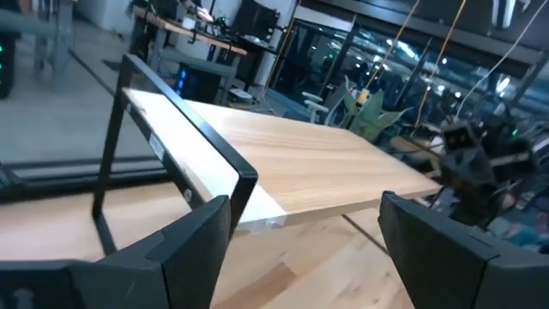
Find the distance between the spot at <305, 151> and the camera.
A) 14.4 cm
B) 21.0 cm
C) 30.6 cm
C
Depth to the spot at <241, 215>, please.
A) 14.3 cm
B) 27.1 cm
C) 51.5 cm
A
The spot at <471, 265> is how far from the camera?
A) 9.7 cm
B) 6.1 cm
B
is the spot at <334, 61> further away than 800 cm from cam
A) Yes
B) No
B
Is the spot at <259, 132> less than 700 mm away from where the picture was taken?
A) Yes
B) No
A
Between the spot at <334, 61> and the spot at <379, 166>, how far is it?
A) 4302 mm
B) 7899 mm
A
